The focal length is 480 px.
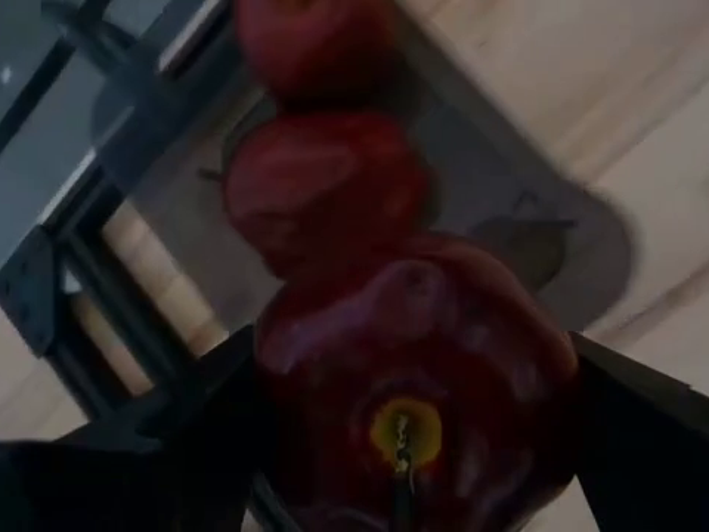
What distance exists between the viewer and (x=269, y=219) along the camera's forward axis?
0.19m

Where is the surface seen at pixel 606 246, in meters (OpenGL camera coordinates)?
(0.117, 0.009, -0.217)

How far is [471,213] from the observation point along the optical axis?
23.5 centimetres

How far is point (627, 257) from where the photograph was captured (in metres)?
0.21

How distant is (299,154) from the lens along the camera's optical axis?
0.19 m

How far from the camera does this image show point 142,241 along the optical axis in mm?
300

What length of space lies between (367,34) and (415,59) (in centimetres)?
6.4

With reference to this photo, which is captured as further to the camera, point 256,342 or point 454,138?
point 454,138

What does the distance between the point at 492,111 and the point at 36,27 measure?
1646 mm

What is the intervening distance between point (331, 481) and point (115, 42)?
0.28m

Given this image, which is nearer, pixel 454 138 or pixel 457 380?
pixel 457 380

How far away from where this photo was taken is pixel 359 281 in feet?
0.25

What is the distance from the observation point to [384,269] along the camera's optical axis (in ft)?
0.25

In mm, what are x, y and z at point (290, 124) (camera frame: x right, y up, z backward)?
(-26, 57, -196)

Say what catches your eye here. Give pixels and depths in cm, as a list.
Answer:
- maroon apple [406, 392]: 7.3 cm

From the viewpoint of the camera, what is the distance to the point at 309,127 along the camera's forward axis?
194mm

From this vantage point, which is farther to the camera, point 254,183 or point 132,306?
point 132,306

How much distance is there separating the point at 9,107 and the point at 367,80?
5.491 feet
